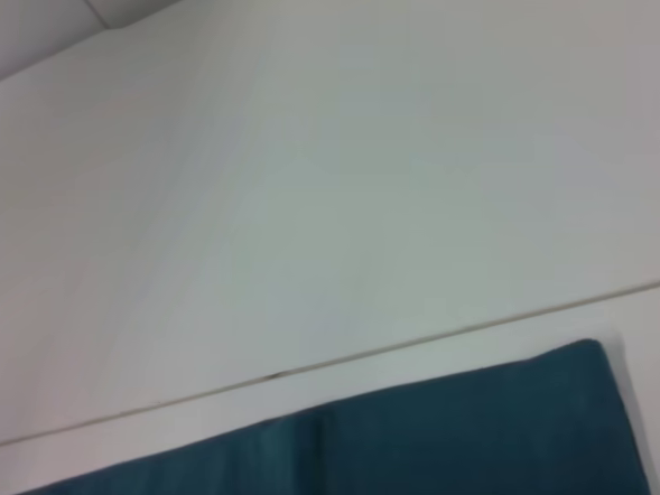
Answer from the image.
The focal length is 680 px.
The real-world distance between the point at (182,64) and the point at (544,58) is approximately 0.409 m.
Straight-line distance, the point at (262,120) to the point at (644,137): 0.316 m.
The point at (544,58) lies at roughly 0.470 m from the camera.
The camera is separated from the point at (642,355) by 0.310 m.
